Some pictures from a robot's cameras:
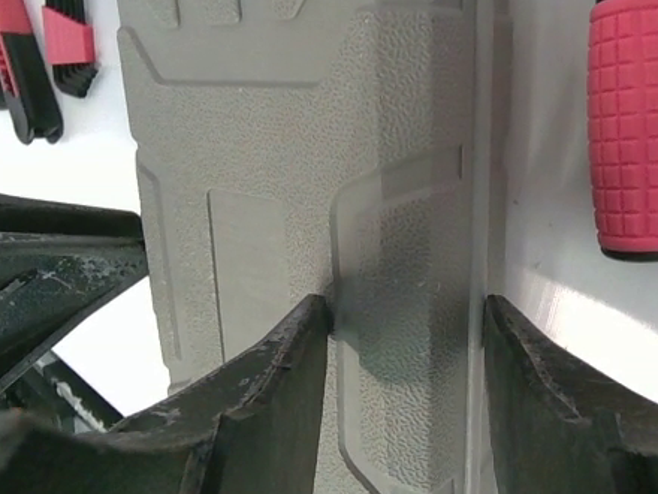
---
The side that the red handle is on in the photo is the right.
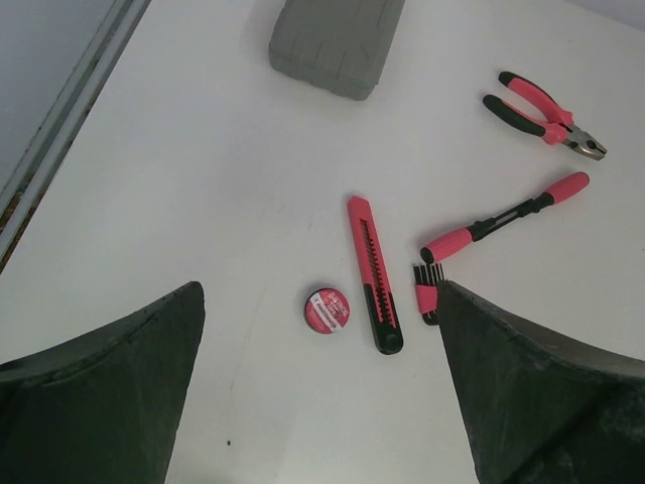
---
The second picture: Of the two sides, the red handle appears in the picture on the right.
